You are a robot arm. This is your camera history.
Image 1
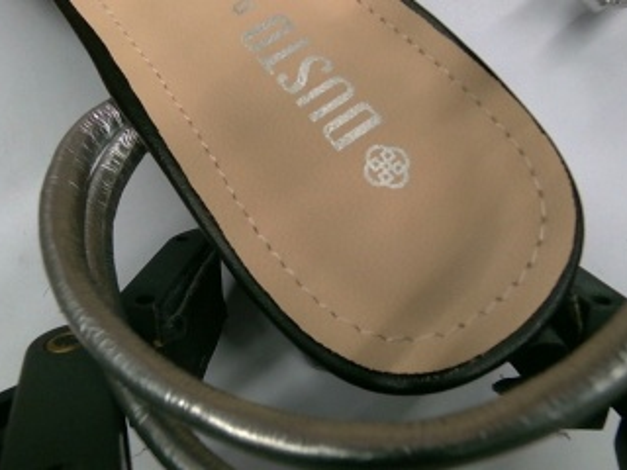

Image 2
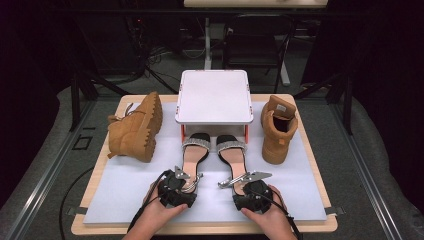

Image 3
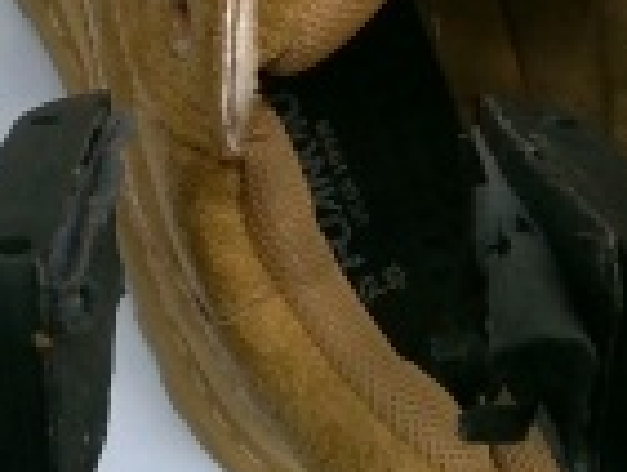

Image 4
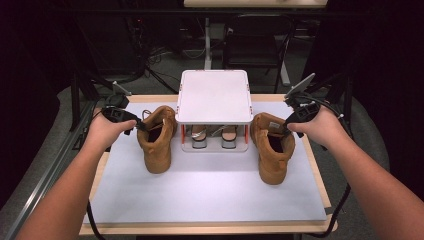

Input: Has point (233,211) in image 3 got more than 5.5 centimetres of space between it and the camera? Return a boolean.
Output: true
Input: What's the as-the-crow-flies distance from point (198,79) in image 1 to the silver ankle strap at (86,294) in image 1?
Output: The distance is about 4.1 centimetres.
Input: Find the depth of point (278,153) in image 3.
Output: Looks like 11.6 centimetres.
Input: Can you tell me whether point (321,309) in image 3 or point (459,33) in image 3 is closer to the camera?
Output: Point (321,309) in image 3 is nearer the lens.
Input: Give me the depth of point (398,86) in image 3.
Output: I'd say 21.0 centimetres.
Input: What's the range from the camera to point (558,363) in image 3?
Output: Roughly 8.5 centimetres from the viewpoint.
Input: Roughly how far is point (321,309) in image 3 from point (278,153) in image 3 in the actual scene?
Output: 2.0 centimetres
